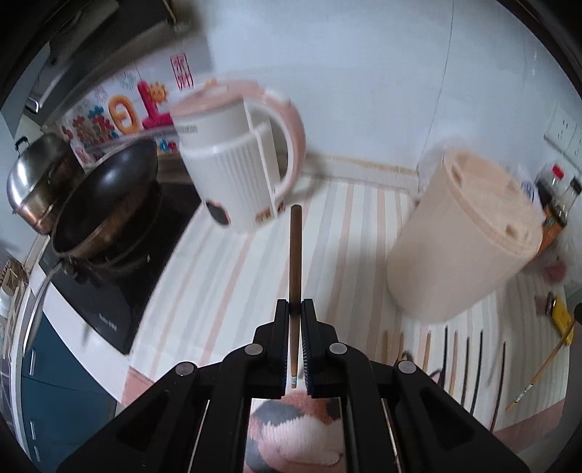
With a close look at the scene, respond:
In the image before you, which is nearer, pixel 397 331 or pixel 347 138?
pixel 397 331

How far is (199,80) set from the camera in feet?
1.052

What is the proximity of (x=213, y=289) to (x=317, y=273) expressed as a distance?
0.171 meters

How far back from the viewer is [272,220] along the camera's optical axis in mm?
411

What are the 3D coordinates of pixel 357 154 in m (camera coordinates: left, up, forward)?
(-0.131, 0.188, 0.409)

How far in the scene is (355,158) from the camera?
420 millimetres

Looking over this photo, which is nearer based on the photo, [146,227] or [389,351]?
[389,351]

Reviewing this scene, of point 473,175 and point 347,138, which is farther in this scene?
point 347,138

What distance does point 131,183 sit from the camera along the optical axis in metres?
0.406

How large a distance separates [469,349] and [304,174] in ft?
1.554

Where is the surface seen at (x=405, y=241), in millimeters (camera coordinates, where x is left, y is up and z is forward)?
(-146, 8, 261)

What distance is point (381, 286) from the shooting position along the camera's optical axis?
32.6 centimetres

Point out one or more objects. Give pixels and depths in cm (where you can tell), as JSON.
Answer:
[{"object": "striped mat", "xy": [218, 291], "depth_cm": 34.2}, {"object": "brown wooden chopstick", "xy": [294, 254], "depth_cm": 13.1}, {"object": "stove", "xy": [109, 298], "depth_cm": 33.4}, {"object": "white ribbed utensil holder", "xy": [232, 167], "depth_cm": 28.7}, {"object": "black wok", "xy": [109, 200], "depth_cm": 40.1}, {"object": "steel pot", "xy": [36, 182]}]

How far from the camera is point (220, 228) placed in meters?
0.411

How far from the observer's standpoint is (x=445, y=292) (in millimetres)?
207

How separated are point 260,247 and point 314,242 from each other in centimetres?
9.3

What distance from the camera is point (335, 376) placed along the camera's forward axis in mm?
68

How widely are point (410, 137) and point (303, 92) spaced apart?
8.39 inches
